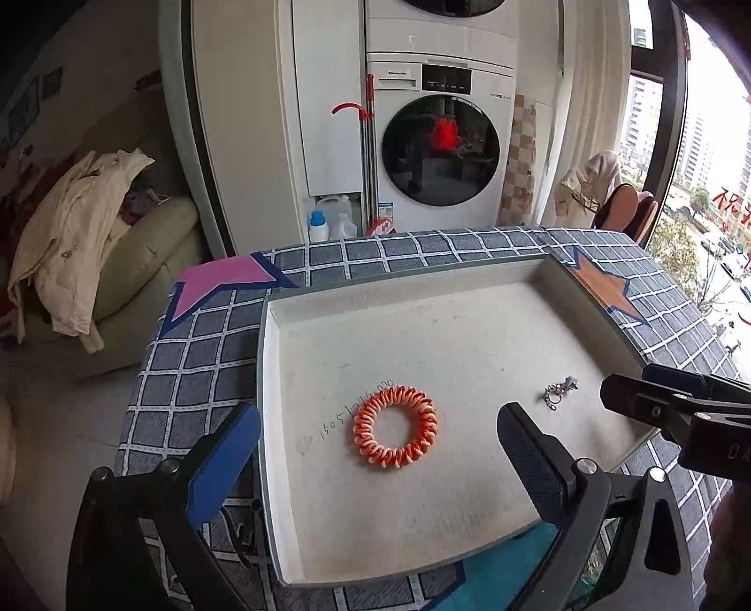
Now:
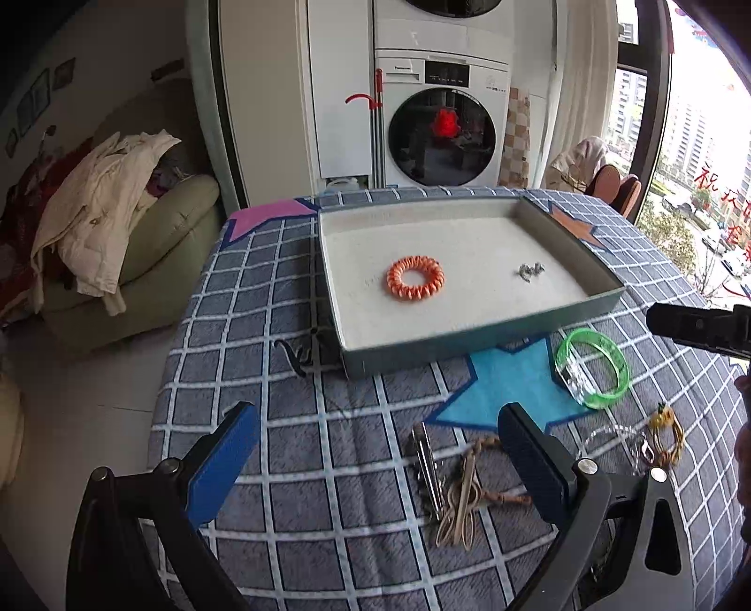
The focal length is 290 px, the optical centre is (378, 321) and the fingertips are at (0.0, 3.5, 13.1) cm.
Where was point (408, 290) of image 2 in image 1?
[382, 457]
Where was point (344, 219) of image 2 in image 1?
[304, 305]
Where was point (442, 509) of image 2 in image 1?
out of view
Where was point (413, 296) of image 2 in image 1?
[388, 465]
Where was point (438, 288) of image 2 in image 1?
[425, 451]
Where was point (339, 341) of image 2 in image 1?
[277, 566]
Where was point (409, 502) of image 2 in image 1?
out of view
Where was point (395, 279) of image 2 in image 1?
[365, 436]
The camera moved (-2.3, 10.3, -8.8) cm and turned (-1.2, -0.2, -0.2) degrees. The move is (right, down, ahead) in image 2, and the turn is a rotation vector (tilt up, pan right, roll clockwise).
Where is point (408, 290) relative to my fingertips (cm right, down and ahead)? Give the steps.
In image 1: (382, 457)
Lens distortion: small
Corrected for the turn = (382, 457) rotated by (1.2, 0.2, 0.2) degrees = (383, 450)
Disparity in y = 450 - 290 = 160 px
Pixels from centre = 450 - 321 = 129 px
Depth = (focal length · move down - pixels from centre · move ahead) / disparity = (290 · 10.3 - 129 · (-8.8)) / 160 = (2987 - (-1135.2)) / 160 = 4122.2 / 160 = 25.8 cm
Right of the camera = (x - centre x) · depth / focal length = (408 - 378) · 25.8 / 290 = 2.7 cm
Down from the camera = (y - centre y) · depth / focal length = (290 - 321) · 25.8 / 290 = -2.8 cm
Offset = (right, down, depth) - fingertips = (2.7, -2.8, 25.8) - (0.0, 3.5, 13.1) = (2.7, -6.3, 12.7) cm
Would the fingertips close on that exact spot? no
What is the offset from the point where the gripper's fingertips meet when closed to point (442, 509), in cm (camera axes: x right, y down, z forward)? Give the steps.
In image 1: out of view, so can't triangulate
Depth by eye ≈ 13.6 cm
Right of the camera ≈ 3.6 cm
Down from the camera ≈ 10.6 cm
Offset = (right, down, depth) - fingertips = (3.6, 10.6, 13.6) - (0.0, 3.5, 13.1) = (3.6, 7.1, 0.5) cm
Would the fingertips close on that exact spot? no
